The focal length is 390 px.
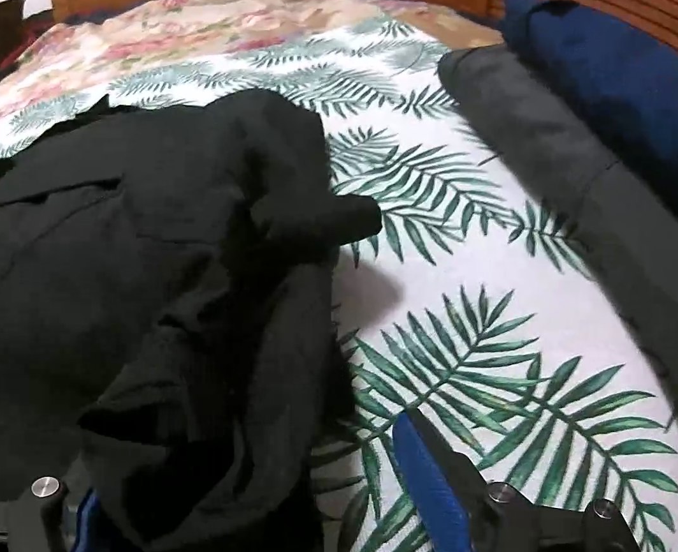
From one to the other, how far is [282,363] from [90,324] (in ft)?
0.215

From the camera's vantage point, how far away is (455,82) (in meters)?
0.285

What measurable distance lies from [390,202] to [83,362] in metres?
0.187

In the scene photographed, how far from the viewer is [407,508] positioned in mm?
107

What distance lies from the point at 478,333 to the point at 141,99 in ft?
1.584

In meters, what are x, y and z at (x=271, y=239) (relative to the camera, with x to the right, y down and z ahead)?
(-0.025, -0.013, 0.141)

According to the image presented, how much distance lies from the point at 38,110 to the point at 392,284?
2.244 ft

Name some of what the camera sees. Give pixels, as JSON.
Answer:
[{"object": "folded grey garment", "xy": [622, 240]}, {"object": "folded navy garment", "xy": [667, 107]}]

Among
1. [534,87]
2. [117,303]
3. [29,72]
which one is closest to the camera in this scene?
[117,303]

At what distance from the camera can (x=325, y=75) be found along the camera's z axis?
1.380 feet

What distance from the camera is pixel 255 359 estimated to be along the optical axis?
0.392 ft

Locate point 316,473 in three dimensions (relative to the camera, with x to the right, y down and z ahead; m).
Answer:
(-0.006, 0.065, 0.117)

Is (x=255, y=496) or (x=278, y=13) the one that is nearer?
(x=255, y=496)

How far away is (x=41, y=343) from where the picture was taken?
0.102m

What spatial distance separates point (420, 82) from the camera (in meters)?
0.377

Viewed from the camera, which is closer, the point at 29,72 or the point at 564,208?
the point at 564,208

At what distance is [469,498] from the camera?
7.2 cm

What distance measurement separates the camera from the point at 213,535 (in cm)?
7.5
